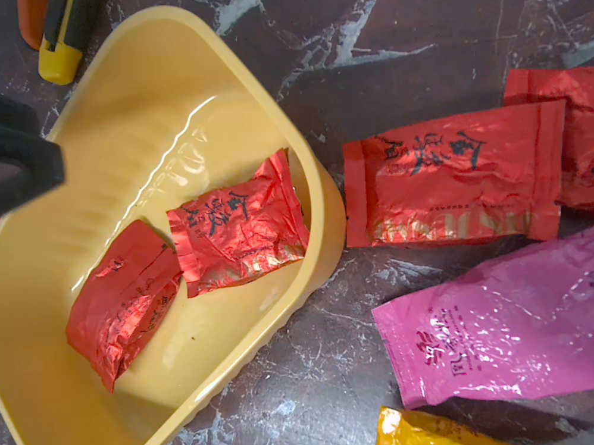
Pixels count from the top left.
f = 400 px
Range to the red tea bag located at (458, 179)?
18.2 centimetres
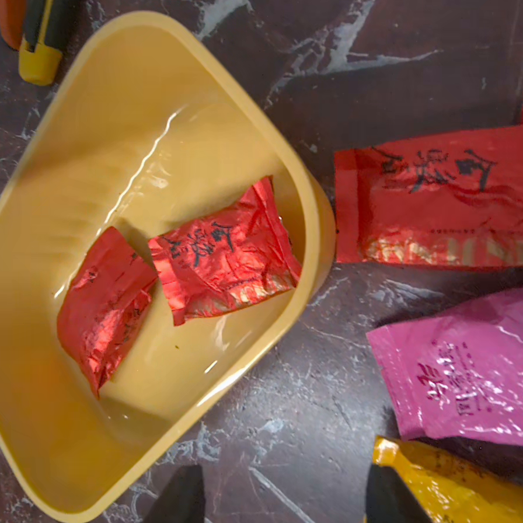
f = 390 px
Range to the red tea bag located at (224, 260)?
20.7 centimetres
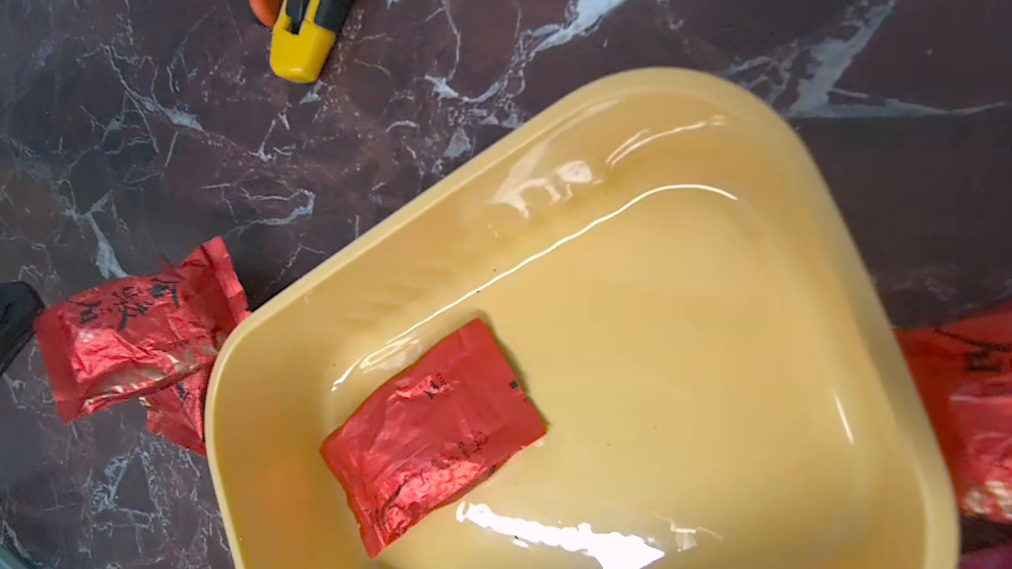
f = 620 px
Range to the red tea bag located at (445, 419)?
25.6 centimetres
